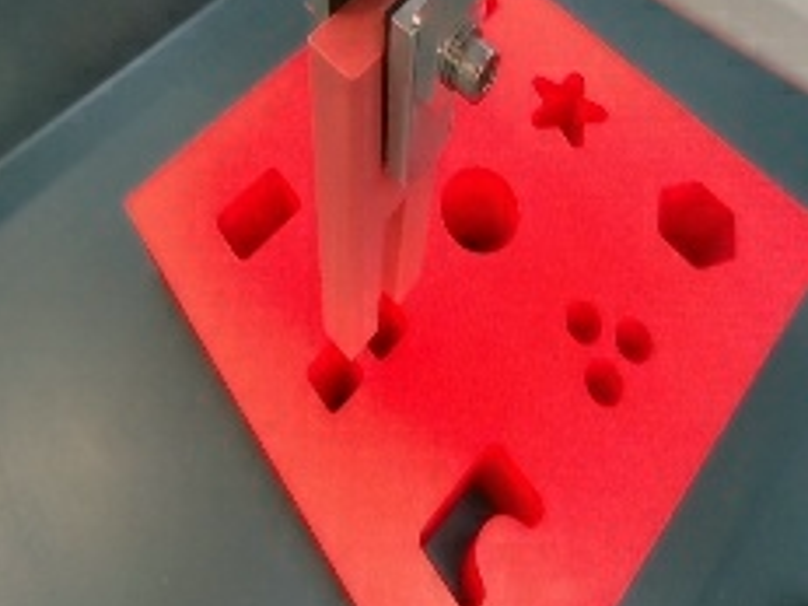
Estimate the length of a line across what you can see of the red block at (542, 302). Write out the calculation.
True size ~ 23.3 cm
Opposite edges: (274, 461), (756, 176)
Size in pixels = sqrt((756 - 274)**2 + (461 - 176)**2) = 560 px
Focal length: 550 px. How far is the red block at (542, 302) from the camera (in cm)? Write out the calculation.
Distance from the camera = focal length * true size / size in pixels = 550 * 23.3 / 560 = 22.9 cm
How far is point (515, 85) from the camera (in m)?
0.28
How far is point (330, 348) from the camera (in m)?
0.22
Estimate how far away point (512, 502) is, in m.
0.22
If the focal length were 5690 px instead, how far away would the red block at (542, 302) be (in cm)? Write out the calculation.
Distance from the camera = focal length * true size / size in pixels = 5690 * 23.3 / 560 = 236.7 cm
